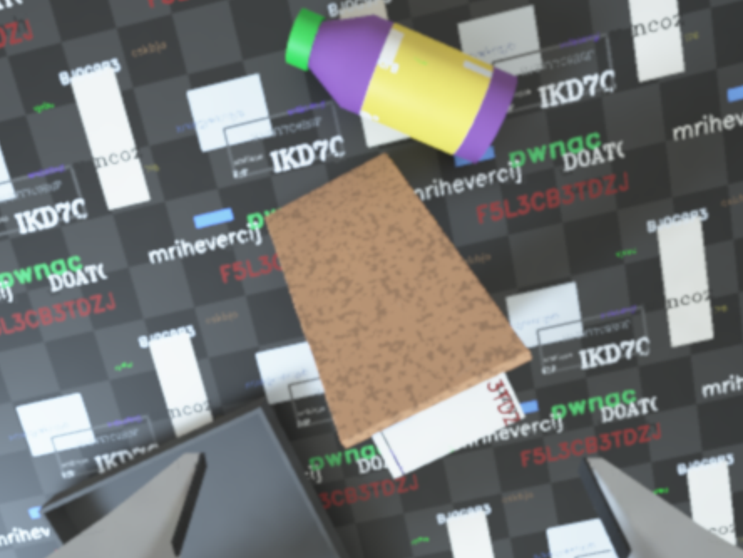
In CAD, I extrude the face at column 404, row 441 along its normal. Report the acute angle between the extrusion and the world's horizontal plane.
90°
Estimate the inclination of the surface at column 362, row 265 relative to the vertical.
39°
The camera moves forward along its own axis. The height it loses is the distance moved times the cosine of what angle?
6°
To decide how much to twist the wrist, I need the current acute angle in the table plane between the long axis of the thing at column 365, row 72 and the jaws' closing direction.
22°
